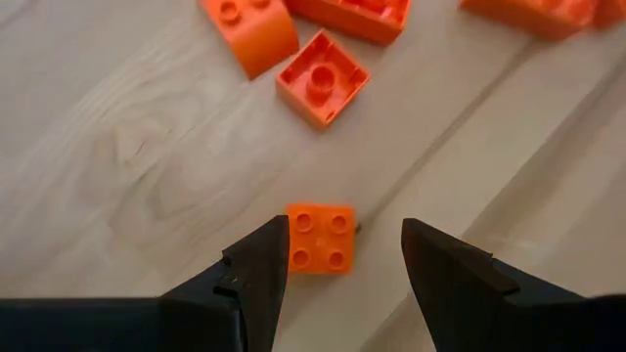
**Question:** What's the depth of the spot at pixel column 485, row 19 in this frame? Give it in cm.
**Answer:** That's 17.5 centimeters.

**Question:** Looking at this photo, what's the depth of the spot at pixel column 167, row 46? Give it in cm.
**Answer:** 15.7 centimeters from the camera.

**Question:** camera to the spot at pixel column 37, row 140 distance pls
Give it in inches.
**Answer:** Its depth is about 5.9 inches.

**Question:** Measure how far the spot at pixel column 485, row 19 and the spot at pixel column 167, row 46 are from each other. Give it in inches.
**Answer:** Just about 6.7 inches.

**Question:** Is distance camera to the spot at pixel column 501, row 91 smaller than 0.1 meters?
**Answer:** Nope.

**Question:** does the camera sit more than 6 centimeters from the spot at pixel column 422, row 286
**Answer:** Yep.

